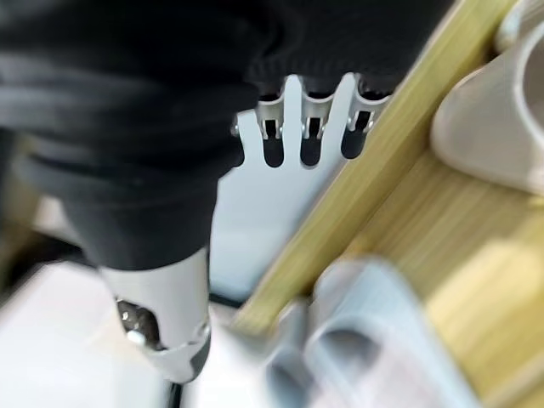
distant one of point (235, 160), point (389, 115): point (389, 115)
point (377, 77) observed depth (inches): 3
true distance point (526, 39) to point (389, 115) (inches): 4
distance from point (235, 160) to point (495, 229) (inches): 10
